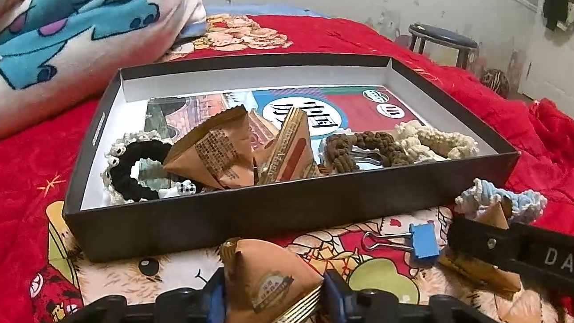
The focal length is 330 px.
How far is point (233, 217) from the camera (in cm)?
17.3
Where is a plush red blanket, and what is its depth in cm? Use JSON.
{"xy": [20, 169], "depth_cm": 22.6}
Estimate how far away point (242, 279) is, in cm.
12.6
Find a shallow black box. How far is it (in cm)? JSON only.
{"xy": [181, 223], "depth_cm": 16.7}
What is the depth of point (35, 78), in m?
0.26
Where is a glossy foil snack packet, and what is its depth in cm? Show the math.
Location: (213, 155)
Edges: (168, 154), (250, 145)
Size in the image = sqrt((250 - 168)**2 + (154 - 145)**2) = 82 px
True size ~ 5.1 cm
Depth = focal length * true size / size in the image = 330 * 5.1 / 82 = 20.5 cm
